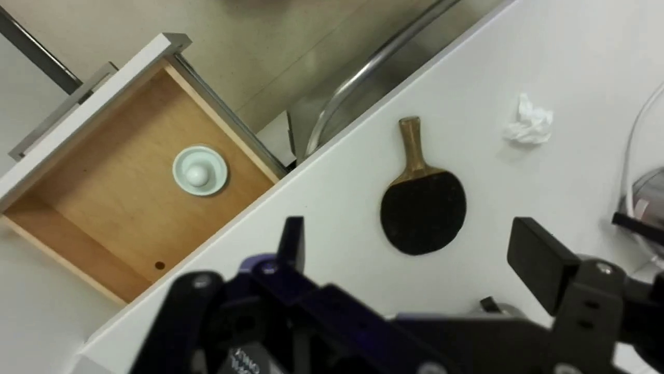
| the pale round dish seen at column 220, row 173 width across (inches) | 4 |
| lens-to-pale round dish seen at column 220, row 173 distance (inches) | 29 |
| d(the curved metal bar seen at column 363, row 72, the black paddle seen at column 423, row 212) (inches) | 11 |
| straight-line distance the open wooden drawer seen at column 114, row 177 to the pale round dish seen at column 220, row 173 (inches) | 8 |
